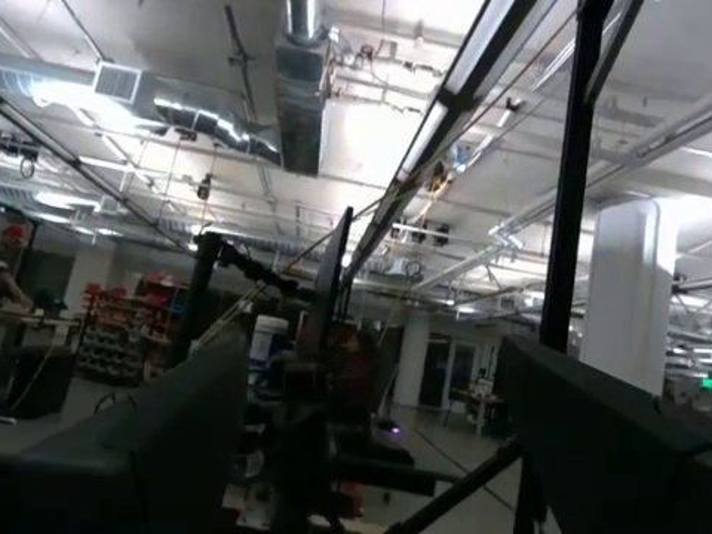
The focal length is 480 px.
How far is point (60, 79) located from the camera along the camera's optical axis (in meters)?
3.331

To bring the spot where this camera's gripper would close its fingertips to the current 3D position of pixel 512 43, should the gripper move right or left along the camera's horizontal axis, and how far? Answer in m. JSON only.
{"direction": "right", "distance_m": 0.581}

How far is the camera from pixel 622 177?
133.65 inches

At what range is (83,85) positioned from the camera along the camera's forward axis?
3.355 m

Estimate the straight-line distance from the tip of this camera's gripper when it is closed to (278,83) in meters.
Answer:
3.115

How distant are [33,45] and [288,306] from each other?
3333 millimetres

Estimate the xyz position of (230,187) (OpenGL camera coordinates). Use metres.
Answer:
(-1.301, 0.822, -4.930)

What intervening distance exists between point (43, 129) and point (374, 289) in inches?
130.43

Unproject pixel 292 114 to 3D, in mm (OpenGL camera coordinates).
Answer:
(-430, 1031, -3249)

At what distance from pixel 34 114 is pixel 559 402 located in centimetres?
499.0

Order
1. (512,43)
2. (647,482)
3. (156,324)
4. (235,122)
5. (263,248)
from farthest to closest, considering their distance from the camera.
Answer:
(263,248), (156,324), (235,122), (512,43), (647,482)

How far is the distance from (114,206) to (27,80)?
1659mm

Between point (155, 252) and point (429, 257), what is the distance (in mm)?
2816

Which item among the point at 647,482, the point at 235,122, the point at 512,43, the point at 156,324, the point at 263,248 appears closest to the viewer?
the point at 647,482

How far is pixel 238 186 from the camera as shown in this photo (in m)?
4.877

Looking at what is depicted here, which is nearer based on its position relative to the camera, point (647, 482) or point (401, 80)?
point (647, 482)

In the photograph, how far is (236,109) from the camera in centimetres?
362.9

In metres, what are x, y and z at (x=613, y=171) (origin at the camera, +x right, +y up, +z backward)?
(1.750, 0.652, -3.344)

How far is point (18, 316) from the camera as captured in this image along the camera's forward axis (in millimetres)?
3487

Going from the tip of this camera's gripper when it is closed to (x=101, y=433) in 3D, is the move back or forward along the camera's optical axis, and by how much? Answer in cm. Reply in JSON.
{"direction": "back", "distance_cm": 4.9}

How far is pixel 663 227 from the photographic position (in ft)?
11.787

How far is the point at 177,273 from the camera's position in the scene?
15.962ft

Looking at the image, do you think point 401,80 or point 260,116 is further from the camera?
point 260,116

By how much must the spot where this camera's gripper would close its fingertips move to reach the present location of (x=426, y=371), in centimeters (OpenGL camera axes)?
(65.4, -96.6, -444.8)

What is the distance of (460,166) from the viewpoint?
3632mm

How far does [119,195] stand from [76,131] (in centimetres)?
76.4
